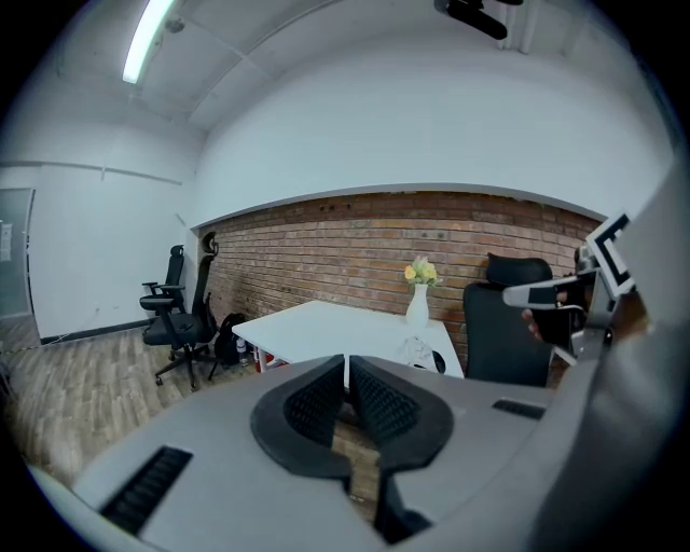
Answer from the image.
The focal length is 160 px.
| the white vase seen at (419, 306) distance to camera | 68.8 cm |
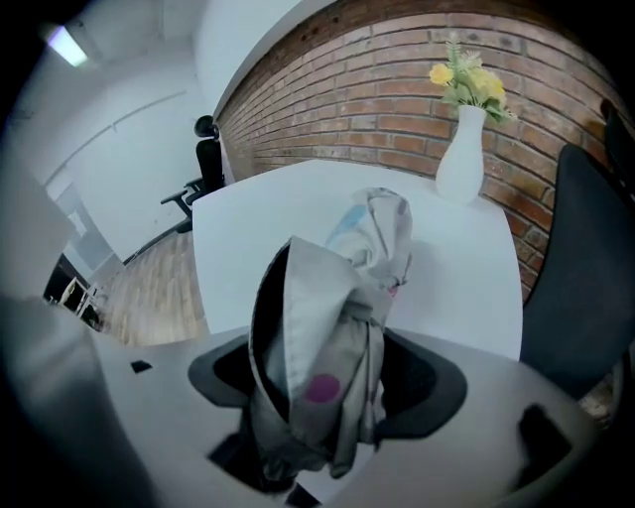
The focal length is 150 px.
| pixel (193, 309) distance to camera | 95.7 cm |
